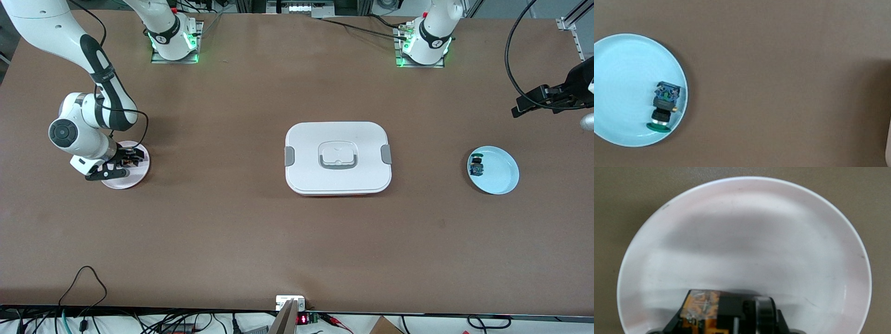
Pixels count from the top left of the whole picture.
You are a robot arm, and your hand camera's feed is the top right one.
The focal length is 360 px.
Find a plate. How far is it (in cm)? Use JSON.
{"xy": [614, 89], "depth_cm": 59.5}
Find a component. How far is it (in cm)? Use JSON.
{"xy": [661, 107], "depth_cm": 57.9}
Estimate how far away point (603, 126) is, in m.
0.602
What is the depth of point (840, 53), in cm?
60.0
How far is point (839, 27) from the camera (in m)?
0.591
